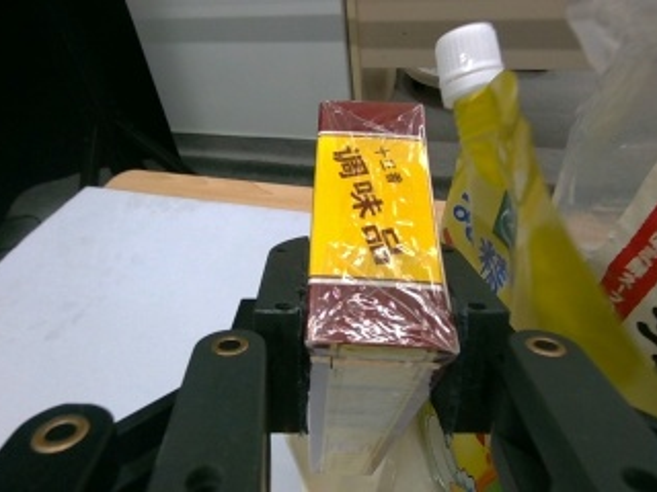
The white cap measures 0.7 inches across.
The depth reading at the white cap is 5.4 inches.
